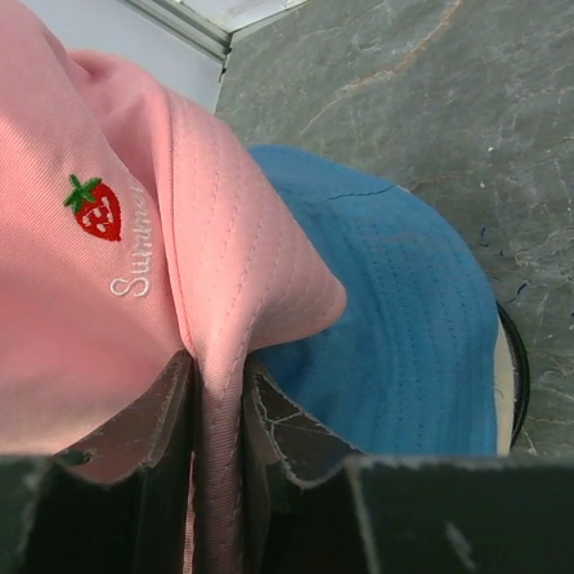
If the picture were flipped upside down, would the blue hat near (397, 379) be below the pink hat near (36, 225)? No.
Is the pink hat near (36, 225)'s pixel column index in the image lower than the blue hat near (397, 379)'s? Yes.
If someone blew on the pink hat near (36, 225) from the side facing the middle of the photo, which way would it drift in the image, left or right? Left.
